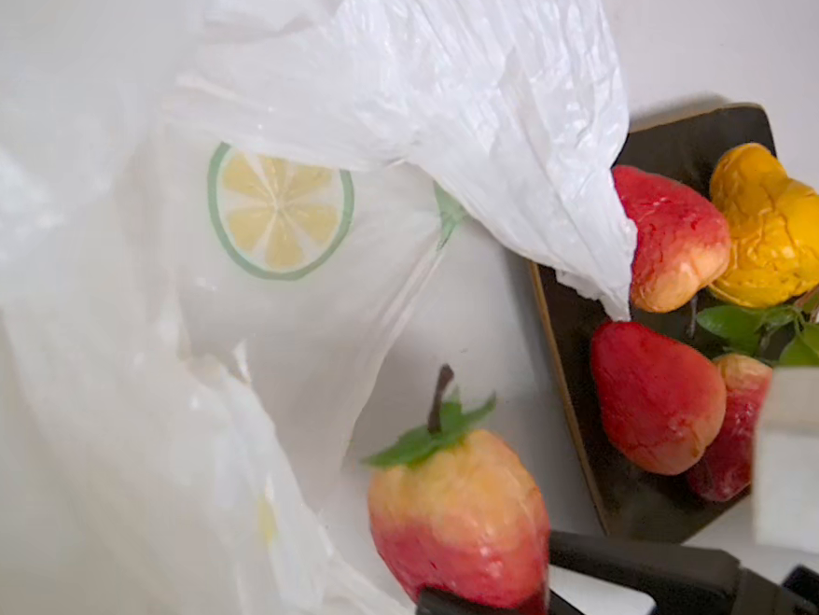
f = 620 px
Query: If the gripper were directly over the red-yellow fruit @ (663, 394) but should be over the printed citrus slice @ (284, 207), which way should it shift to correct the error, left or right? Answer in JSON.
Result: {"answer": "left"}
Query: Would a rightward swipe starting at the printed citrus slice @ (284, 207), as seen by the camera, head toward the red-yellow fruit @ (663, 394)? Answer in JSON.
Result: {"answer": "yes"}
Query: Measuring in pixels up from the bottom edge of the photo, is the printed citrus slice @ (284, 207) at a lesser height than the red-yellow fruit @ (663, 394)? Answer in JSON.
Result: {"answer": "no"}
